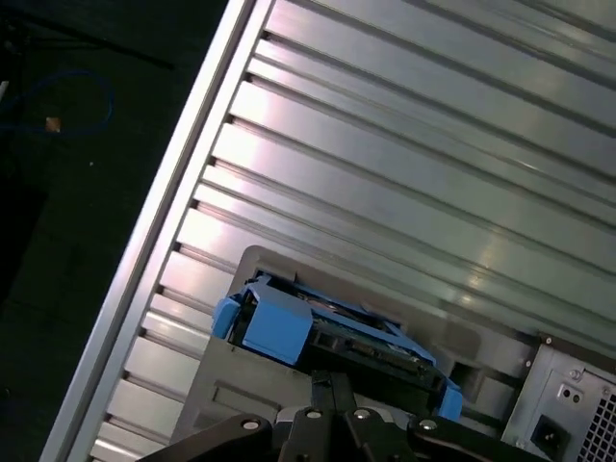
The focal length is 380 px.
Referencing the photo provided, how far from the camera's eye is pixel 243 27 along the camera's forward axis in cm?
33.0

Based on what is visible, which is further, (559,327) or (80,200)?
(80,200)

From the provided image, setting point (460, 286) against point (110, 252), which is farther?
point (110, 252)

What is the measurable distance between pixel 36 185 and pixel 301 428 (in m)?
1.31

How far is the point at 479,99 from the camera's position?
33.0 cm

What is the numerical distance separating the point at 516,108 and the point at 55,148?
48.43 inches

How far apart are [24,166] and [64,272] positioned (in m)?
0.33

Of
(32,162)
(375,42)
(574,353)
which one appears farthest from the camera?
(32,162)

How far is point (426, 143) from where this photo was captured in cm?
32.9

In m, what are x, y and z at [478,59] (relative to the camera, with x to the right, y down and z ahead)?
(0.149, -0.154, 0.330)

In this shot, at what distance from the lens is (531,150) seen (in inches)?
13.05

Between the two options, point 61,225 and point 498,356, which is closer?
point 498,356

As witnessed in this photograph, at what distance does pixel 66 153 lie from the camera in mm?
1119

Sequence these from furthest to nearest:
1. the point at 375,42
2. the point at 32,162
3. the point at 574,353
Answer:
the point at 32,162 → the point at 375,42 → the point at 574,353

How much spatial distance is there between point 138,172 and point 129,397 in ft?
3.08

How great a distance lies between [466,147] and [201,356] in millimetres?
291

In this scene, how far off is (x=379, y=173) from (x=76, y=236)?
1.09 metres

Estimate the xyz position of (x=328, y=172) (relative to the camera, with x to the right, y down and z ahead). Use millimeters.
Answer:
(17, -54, 328)

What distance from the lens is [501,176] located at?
1.085 ft

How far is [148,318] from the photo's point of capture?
1.062 feet

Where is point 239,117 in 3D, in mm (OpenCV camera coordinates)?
(-60, -102, 328)

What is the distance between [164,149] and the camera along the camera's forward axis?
1.14m

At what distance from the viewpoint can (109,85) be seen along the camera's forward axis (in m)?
1.13
